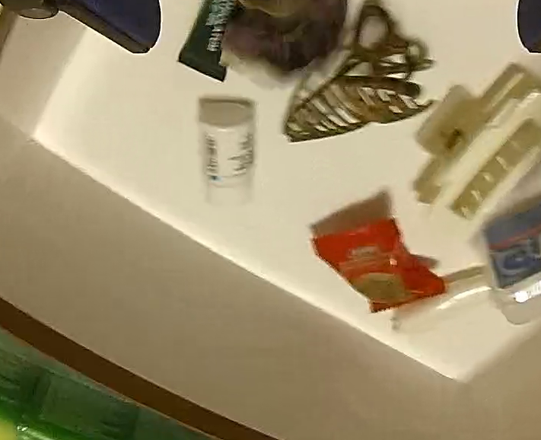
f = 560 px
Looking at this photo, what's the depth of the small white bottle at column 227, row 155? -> Approx. 26.5 cm.
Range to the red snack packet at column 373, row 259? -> Approx. 29.4 cm.
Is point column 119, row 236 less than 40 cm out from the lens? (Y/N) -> Y.
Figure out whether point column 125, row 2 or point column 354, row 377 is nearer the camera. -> Point column 125, row 2.
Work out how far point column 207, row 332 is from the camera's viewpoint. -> Approx. 28.5 cm.
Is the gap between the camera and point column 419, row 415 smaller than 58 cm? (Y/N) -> Y.
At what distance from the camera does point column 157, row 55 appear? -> Approx. 26.5 cm.
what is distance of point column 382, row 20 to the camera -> Approx. 24.3 cm.
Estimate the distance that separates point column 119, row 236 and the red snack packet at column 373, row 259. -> Approx. 13.3 cm.
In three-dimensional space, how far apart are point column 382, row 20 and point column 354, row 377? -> Approx. 20.3 cm.
